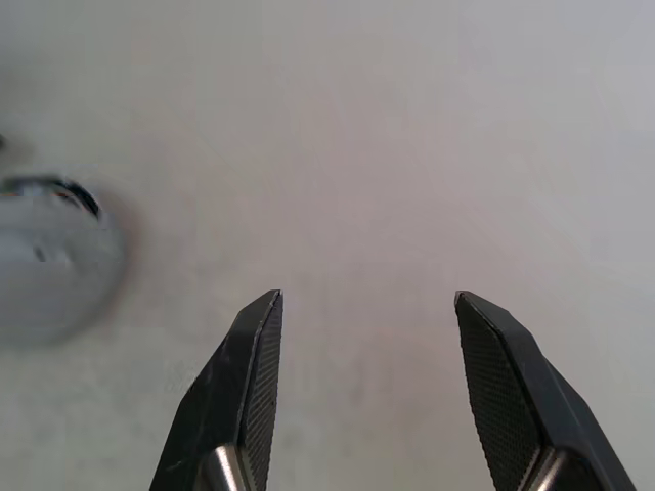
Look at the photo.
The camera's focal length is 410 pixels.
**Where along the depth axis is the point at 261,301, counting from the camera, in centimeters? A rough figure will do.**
9 cm

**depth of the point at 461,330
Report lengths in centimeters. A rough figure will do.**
10 cm

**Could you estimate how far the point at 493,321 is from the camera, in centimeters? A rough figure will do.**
8 cm

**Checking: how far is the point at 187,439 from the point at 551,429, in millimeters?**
56 mm

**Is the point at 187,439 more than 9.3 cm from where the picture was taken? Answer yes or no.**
no

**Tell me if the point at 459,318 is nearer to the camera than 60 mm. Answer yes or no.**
no

